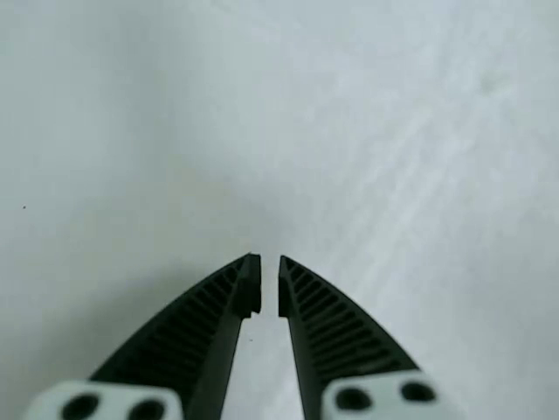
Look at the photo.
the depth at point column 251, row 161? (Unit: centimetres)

16.8

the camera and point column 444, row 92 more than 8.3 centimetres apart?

Yes

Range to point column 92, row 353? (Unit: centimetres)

15.8

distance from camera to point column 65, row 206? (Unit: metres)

0.171

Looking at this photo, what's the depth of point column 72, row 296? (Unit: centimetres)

16.3

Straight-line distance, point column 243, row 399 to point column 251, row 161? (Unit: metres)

0.093

